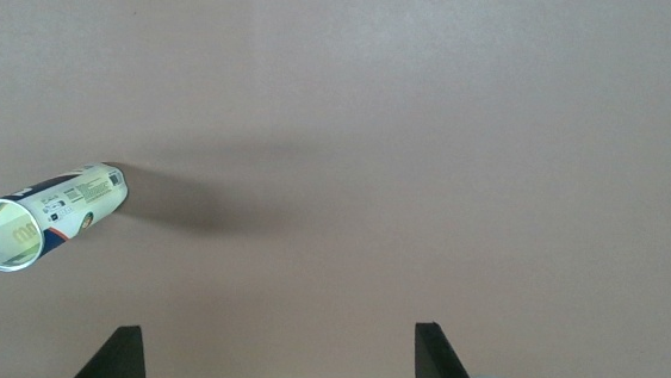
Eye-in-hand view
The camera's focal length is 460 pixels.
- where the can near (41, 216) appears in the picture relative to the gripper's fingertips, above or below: above
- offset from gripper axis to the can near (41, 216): left 25.7 cm, down 2.7 cm
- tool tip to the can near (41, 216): 39.4 cm
